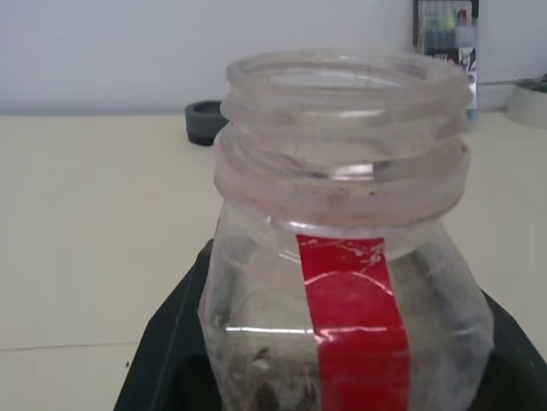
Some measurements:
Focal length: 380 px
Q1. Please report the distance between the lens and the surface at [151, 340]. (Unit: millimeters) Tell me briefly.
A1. It's 65 millimeters away.

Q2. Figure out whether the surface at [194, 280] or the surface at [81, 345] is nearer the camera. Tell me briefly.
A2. The surface at [194, 280] is nearer the lens.

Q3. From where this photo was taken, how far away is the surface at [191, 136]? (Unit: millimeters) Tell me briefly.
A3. Somewhere near 434 millimeters.

